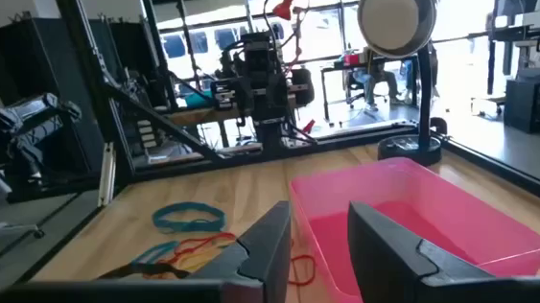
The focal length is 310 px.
Distance from the end of the fingers to the pink bin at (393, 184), please. (in m)
Answer:
roughly 0.405 m
